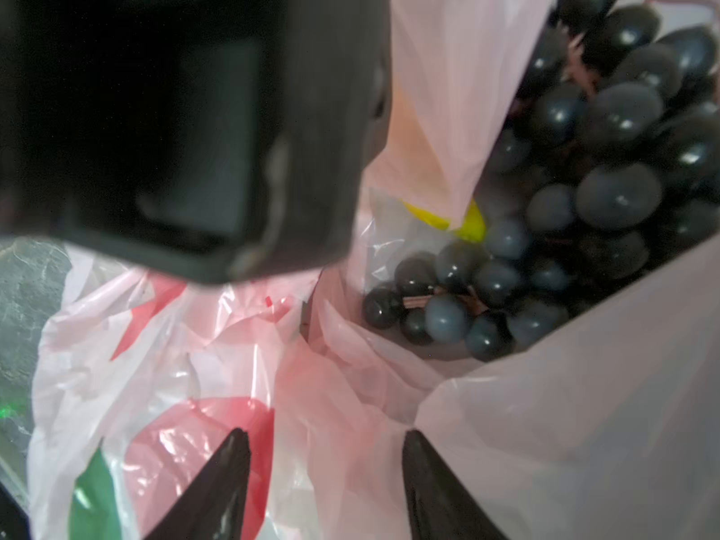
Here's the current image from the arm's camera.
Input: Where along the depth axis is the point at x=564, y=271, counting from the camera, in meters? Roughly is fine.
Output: Roughly 0.11 meters from the viewpoint.
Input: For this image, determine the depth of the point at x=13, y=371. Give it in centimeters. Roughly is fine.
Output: Estimated at 16 centimeters.
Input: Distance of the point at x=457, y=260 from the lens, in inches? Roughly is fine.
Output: About 5 inches.
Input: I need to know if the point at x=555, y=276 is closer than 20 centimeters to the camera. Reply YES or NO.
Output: YES.
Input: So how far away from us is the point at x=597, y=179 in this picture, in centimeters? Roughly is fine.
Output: 10 centimeters or so.
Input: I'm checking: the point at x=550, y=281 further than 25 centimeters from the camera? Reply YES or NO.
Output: NO.
